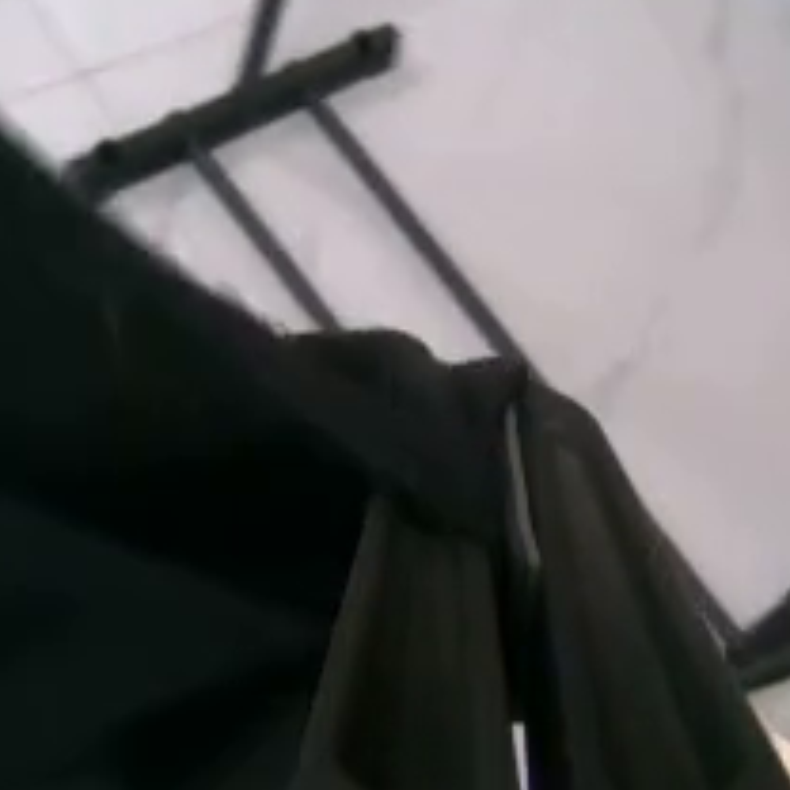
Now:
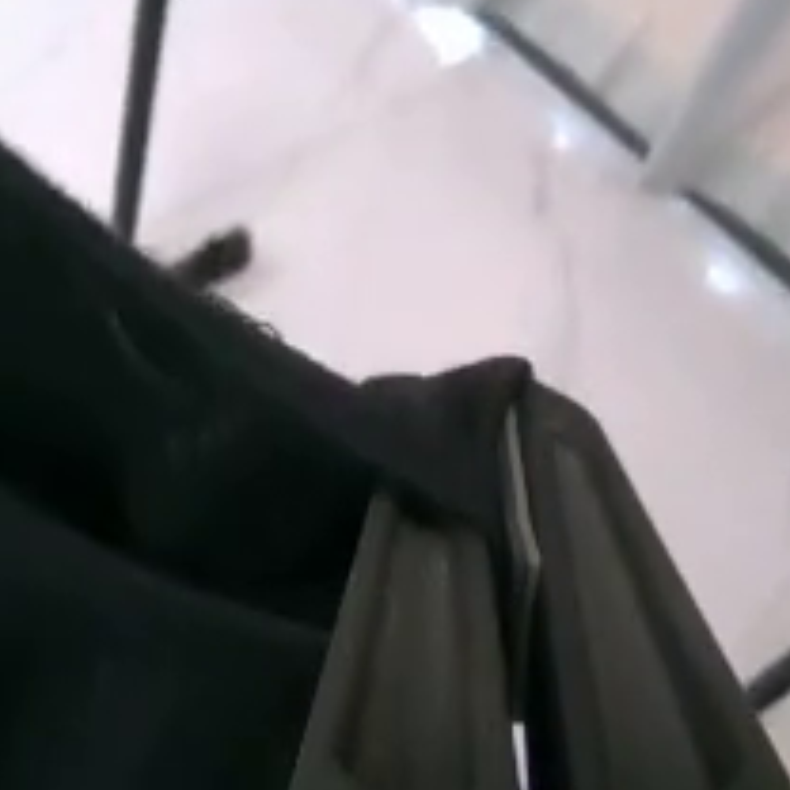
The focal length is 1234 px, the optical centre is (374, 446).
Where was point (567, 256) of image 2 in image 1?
[735, 105]
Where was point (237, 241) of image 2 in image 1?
[386, 40]
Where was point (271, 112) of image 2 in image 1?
out of view
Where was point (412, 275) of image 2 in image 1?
[564, 103]
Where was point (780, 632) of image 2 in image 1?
out of view
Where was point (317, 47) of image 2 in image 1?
out of view
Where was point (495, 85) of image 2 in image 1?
out of view
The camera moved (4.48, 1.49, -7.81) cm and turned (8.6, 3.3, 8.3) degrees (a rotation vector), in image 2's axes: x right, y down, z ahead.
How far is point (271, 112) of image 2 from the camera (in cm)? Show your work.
In image 1: out of view, so can't triangulate
Depth ≈ 159.5 cm
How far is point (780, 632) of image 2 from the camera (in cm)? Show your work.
In image 1: out of view, so can't triangulate
Depth ≈ 136.1 cm
